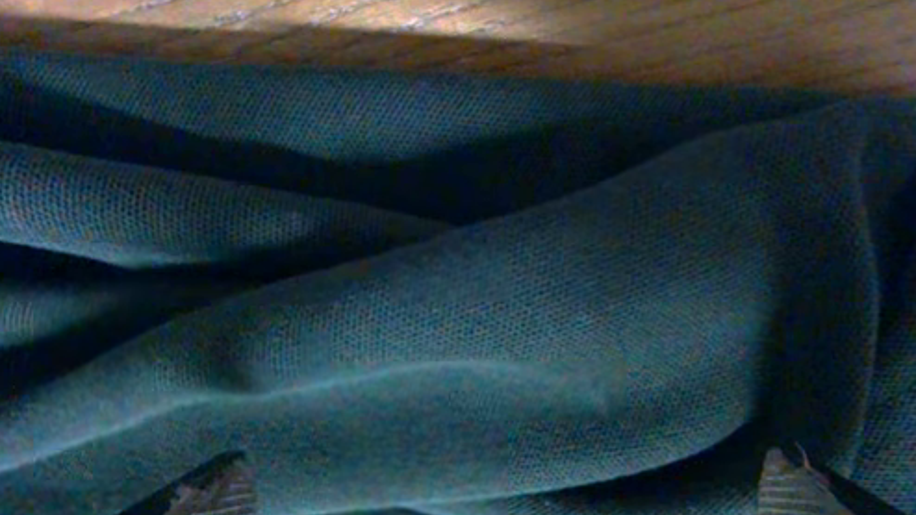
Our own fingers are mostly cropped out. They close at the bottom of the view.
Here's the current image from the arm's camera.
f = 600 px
Tell me the up/down offset of the fabric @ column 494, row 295 relative to the end effector's line of sight in the wrist image. up by 2.6 centimeters
